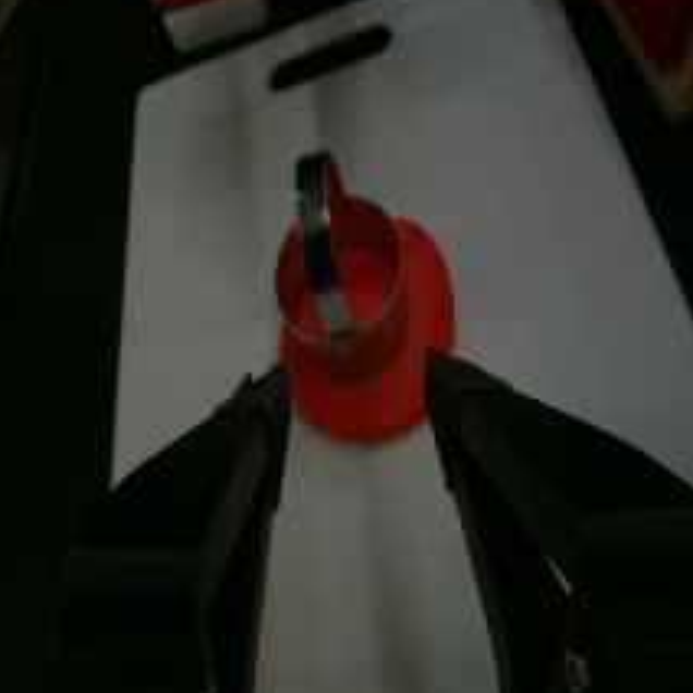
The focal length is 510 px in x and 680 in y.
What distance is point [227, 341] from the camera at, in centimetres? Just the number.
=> 25.0
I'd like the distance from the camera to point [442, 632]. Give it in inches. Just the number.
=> 7.3
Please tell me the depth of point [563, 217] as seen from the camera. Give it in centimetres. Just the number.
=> 23.0
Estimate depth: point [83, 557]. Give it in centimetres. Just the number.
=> 7.1
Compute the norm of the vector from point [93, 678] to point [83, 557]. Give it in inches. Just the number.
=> 0.5
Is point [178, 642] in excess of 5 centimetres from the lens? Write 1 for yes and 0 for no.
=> 1
